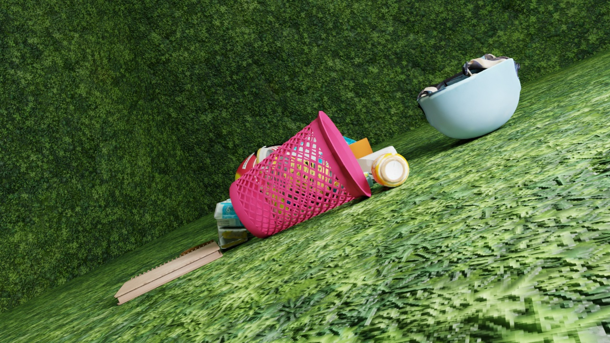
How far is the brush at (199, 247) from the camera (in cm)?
109.6
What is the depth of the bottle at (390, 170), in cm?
82.8
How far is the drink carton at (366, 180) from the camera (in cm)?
95.2
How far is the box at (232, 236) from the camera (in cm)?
101.8
